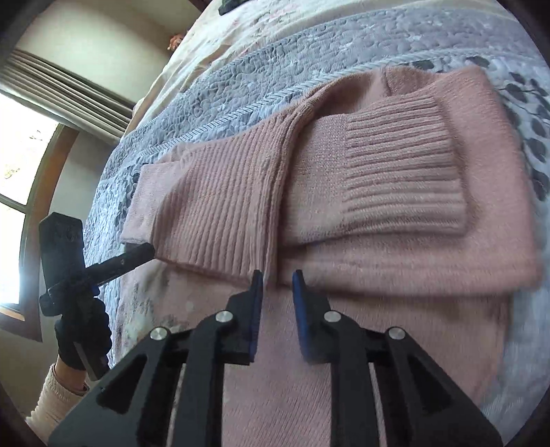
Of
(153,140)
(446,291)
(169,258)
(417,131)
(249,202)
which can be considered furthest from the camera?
(153,140)

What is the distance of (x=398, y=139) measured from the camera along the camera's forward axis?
0.356ft

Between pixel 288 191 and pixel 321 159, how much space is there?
0.109ft

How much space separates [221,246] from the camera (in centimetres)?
16.5

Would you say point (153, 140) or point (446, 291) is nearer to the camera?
point (446, 291)

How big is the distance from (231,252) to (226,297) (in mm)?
39

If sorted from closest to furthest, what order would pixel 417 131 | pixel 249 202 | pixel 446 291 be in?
1. pixel 446 291
2. pixel 417 131
3. pixel 249 202

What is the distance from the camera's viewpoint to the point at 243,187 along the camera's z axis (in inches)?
6.64

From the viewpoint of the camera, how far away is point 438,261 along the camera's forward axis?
84 mm

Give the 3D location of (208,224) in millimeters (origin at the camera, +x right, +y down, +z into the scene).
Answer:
(-58, 1, 179)

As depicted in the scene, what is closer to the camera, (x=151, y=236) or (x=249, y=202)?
(x=249, y=202)

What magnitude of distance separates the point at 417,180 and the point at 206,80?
1.422ft

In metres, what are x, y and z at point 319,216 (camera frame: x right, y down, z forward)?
(0.028, -0.004, 0.130)

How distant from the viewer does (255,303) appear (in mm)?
94

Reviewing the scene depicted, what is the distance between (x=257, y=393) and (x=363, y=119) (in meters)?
0.21

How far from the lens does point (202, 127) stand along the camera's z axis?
0.32 m

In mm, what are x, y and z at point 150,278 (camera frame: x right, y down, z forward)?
(-164, 72, 238)

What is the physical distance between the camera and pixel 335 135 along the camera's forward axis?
0.467ft

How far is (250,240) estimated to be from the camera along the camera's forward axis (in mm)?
151

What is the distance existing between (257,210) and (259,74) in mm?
276

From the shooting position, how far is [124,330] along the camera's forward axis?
0.781 ft

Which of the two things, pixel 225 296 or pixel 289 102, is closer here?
pixel 225 296

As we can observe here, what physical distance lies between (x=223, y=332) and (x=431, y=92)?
0.19 m
